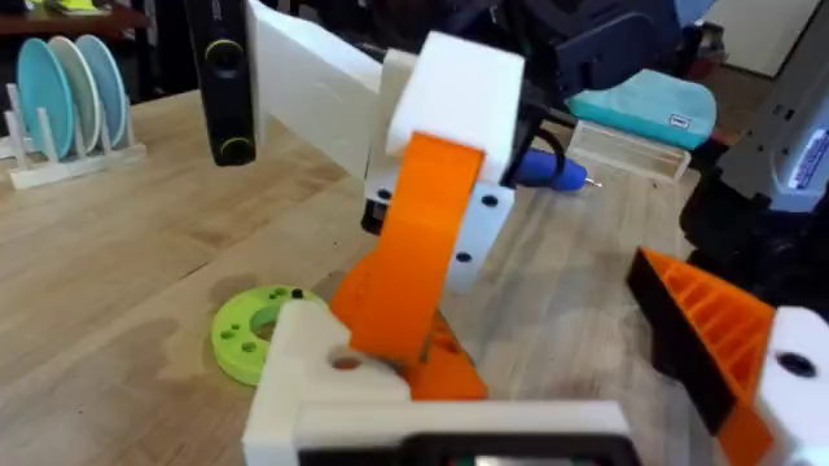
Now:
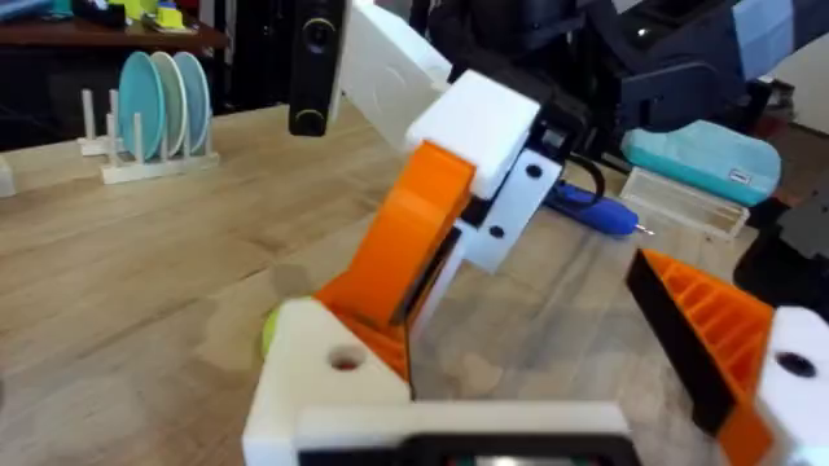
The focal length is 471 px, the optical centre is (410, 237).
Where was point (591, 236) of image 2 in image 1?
[542, 194]
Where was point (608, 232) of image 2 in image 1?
[559, 189]
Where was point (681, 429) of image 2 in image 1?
[643, 376]
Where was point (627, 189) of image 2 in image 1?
[574, 143]
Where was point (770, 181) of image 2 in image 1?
[707, 124]
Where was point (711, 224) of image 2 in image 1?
[656, 170]
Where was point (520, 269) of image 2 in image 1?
hidden
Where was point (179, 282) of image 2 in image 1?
[114, 289]
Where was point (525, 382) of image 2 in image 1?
[488, 348]
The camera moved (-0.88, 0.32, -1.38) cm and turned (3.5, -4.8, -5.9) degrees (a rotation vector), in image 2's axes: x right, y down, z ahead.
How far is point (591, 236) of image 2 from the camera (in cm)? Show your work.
In image 1: (542, 194)
Lens distortion: small
Corrected for the turn = (542, 194) rotated by (-3.5, 4.8, 5.9) degrees = (588, 238)
Parallax in x = 588 - 591 = -3 px, too small to triangulate
Depth ≈ 65.9 cm
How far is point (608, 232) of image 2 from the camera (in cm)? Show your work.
In image 1: (559, 189)
Lens distortion: small
Corrected for the turn = (559, 189) rotated by (-3.5, 4.8, 5.9) degrees = (606, 235)
Parallax in y = 235 - 232 = 3 px, too small to triangulate
Depth ≈ 66.9 cm
